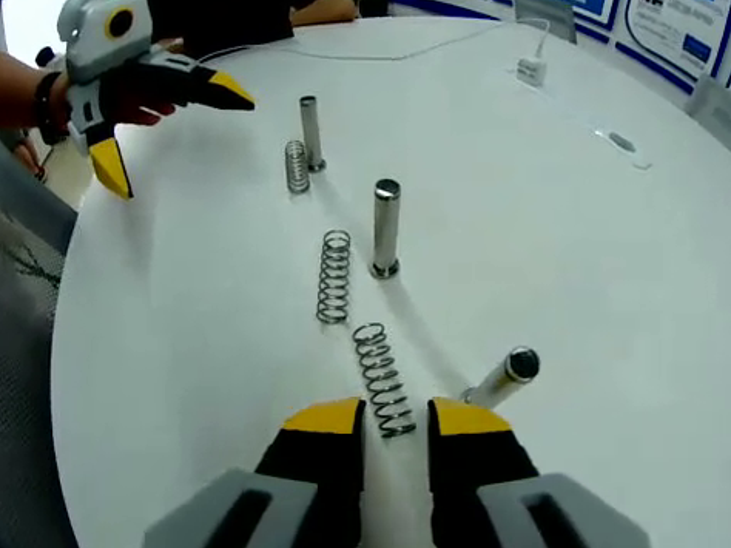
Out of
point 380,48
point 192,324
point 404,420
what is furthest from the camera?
point 380,48

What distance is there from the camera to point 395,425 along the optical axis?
0.130 metres

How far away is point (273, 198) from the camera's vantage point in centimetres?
21.7

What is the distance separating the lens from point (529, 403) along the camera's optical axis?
0.131 meters

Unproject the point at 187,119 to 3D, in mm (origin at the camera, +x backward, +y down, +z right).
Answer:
(-308, -173, -214)

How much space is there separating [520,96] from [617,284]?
0.290 metres

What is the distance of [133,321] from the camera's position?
15.9 cm

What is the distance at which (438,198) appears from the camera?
214mm

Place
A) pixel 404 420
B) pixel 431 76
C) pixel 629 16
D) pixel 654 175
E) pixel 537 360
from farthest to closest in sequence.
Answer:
pixel 629 16 → pixel 431 76 → pixel 654 175 → pixel 404 420 → pixel 537 360

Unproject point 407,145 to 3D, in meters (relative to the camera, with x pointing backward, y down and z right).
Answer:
(-0.253, -0.106, 0.034)

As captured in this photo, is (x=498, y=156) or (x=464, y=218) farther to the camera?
(x=498, y=156)

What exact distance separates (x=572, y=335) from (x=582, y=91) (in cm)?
45.9

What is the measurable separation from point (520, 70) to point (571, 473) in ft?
1.540

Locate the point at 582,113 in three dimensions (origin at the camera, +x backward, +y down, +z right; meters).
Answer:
(-0.319, -0.208, 0.282)

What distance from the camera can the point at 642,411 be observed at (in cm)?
11.6

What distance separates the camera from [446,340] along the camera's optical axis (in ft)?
0.502

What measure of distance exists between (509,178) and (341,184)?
0.426 ft

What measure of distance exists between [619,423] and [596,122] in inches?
14.69

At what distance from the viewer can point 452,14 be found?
2.342 meters

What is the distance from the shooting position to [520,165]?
0.238m

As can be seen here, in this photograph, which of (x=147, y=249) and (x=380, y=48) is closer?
(x=147, y=249)

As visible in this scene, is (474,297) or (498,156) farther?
(498,156)

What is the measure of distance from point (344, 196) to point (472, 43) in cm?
52.2
